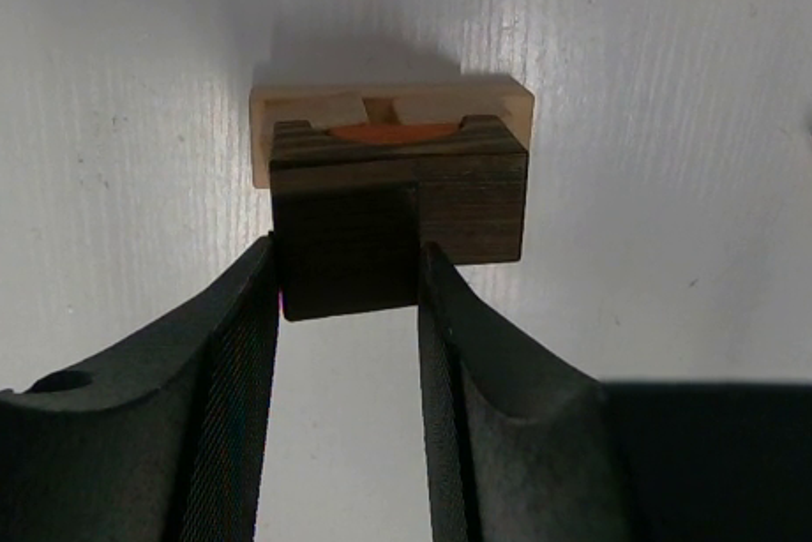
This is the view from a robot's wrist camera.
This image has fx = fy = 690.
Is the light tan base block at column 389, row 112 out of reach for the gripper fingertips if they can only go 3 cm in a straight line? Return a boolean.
True
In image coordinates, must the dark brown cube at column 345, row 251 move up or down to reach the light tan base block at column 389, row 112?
up
